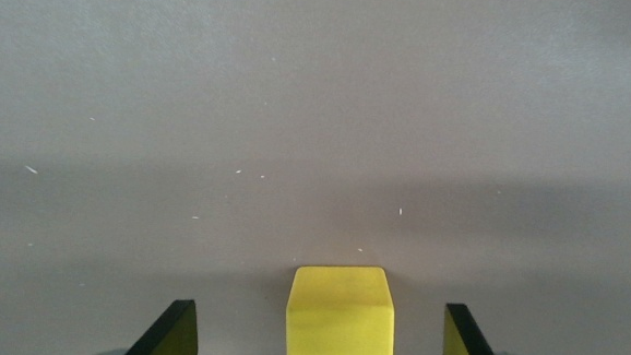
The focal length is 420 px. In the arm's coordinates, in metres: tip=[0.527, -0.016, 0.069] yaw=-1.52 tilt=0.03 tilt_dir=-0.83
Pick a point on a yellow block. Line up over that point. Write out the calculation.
Yellow block: pixel (341, 314)
Spot straight below the gripper: (328, 255)
Gap right in the picture ≈ 0.006 m
Gap up in the picture ≈ -0.010 m
Picture right, in the arm's axes = (cos(yaw), sin(yaw)) = (cos(-1.52), sin(-1.52)) = (0.051, -0.999)
Picture up, in the arm's axes = (-sin(yaw), cos(yaw)) = (0.999, 0.051)
Move = gap right × picture right + gap up × picture up = 0.006 × (0.051, -0.999) + (-0.010) × (0.999, 0.051) = (-0.010, -0.007) m
Goal = tip + move = (0.527, -0.016) + (-0.010, -0.007) = (0.517, -0.023) m
Distance to move = √((-0.010)² + (-0.007)²) = 0.012 m
Lined up before moving (within 0.02 m)? 0.012 < 0.02, so yes
